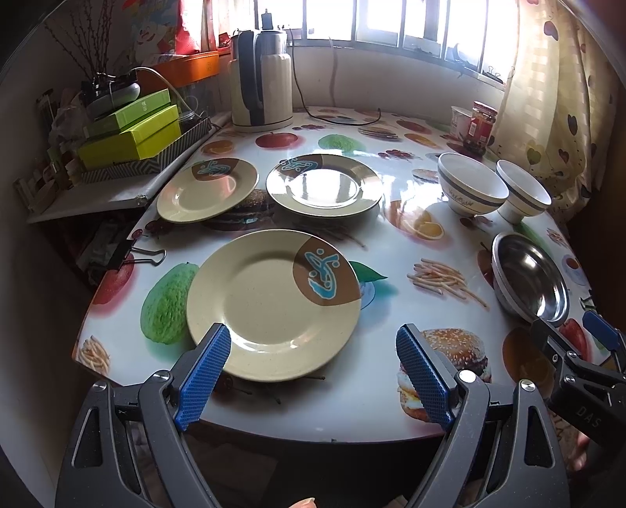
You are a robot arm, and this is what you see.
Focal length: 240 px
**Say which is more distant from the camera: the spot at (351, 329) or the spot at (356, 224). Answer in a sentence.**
The more distant is the spot at (356, 224).

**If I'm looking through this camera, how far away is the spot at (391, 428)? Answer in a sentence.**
It's roughly 13.6 cm from the lens.

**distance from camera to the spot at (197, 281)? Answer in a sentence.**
It's roughly 20.1 cm from the lens.

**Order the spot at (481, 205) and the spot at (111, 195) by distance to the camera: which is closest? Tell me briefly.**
Should be the spot at (481, 205).

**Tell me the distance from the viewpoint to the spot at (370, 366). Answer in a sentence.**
Its depth is about 16.9 cm.

